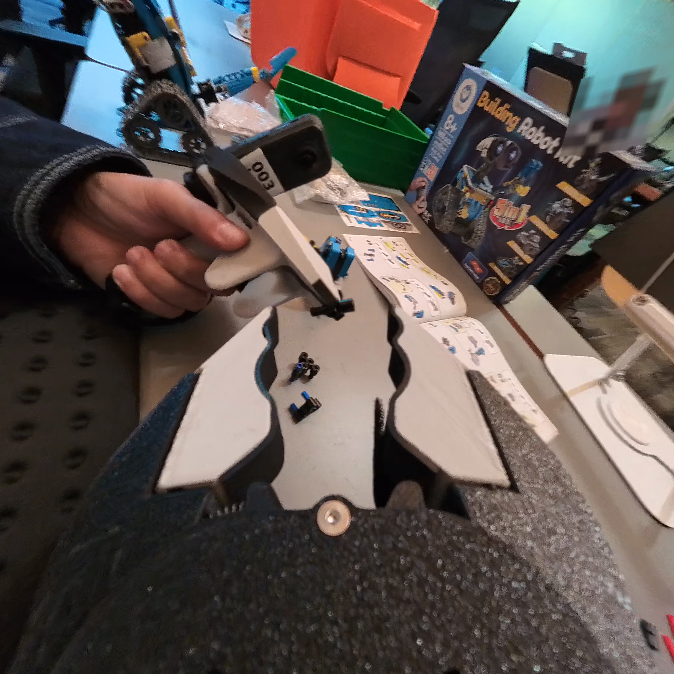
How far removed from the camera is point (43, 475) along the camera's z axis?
0.146 meters

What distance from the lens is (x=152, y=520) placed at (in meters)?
0.055

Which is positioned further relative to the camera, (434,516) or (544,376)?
(544,376)

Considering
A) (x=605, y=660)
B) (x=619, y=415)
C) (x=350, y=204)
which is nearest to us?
(x=605, y=660)

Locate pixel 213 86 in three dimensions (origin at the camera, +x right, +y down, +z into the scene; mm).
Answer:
(-172, -349, 394)

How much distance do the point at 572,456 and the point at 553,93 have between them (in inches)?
79.70

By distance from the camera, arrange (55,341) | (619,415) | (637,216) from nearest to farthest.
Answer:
1. (55,341)
2. (637,216)
3. (619,415)

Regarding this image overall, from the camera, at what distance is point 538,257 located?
40.5 cm

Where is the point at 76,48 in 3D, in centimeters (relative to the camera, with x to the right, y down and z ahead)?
(-60.6, -67.0, 65.8)

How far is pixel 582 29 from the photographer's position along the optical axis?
3023mm

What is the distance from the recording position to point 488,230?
1.521ft

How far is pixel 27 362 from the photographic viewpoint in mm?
173

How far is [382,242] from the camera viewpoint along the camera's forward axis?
46.4cm

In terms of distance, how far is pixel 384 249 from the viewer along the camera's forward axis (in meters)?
0.454

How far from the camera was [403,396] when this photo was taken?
82mm

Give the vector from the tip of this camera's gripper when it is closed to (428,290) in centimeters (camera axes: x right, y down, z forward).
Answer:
(12.7, -4.9, 23.9)

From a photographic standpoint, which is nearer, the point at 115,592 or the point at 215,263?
the point at 115,592

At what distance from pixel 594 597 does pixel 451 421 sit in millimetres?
37

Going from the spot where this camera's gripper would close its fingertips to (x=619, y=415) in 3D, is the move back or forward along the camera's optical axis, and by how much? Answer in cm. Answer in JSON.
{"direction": "forward", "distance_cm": 23.7}

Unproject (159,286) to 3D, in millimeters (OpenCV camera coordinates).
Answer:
(-116, -33, 185)

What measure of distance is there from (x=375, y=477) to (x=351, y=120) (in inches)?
21.44

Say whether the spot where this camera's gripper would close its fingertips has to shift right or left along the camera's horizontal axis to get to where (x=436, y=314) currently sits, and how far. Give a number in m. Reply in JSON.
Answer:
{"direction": "right", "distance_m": 0.135}

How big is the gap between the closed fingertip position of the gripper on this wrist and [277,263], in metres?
0.042

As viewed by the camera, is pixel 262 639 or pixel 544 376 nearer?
pixel 262 639

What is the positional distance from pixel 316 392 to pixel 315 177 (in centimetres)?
19.1

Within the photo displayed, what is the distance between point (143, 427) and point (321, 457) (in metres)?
0.170

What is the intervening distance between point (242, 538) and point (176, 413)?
4.2 cm
